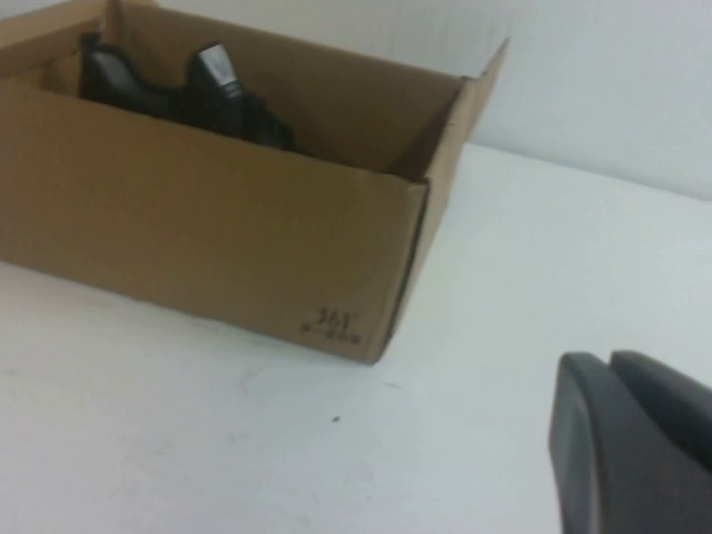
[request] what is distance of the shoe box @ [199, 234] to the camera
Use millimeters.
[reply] 385 mm
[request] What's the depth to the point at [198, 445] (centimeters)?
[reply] 34.2 cm
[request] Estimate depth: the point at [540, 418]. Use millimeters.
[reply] 388 mm
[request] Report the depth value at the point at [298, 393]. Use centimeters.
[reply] 38.2 cm
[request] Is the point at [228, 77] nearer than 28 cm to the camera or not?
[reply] No
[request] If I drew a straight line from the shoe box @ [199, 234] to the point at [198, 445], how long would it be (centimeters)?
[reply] 11.9 cm
